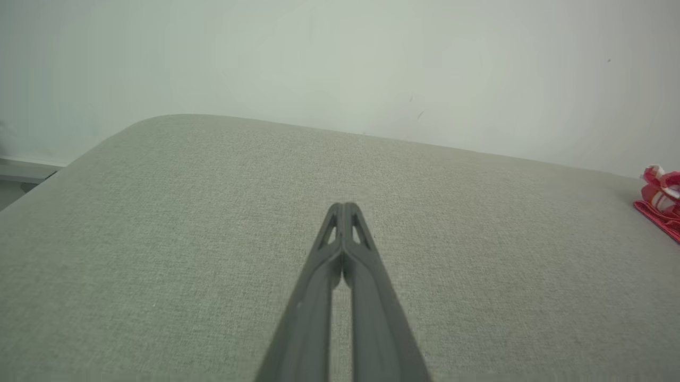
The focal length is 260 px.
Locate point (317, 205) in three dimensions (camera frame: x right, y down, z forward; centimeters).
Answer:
(-1.8, 2.0, 24.6)

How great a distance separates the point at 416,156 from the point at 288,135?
0.603 ft

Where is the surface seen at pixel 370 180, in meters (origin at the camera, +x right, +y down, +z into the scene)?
(0.038, -0.004, 0.291)

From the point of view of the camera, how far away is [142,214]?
0.710 ft

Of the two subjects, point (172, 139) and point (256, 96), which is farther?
point (256, 96)

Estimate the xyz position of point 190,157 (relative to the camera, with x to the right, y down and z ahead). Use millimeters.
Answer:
(-164, -29, 289)

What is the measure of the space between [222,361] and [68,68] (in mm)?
703

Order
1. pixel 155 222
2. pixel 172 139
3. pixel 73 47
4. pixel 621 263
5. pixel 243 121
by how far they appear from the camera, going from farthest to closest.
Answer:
1. pixel 73 47
2. pixel 243 121
3. pixel 172 139
4. pixel 621 263
5. pixel 155 222

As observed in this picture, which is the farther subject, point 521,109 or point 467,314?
point 521,109

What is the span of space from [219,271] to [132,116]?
57.9 cm

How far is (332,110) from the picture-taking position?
1.873 ft

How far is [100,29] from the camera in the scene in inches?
18.74

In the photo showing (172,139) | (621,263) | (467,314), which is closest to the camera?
(467,314)

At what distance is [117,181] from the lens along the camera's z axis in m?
0.249

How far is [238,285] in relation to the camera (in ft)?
0.579

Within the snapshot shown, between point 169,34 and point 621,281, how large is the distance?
74.5cm

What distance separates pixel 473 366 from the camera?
0.155 meters

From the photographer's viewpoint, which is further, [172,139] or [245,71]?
[245,71]

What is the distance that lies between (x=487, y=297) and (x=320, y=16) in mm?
511

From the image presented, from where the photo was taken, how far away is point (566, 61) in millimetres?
518

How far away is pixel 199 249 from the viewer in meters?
0.194

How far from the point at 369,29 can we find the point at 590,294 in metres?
0.505

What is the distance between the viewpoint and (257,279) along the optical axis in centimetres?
18.1
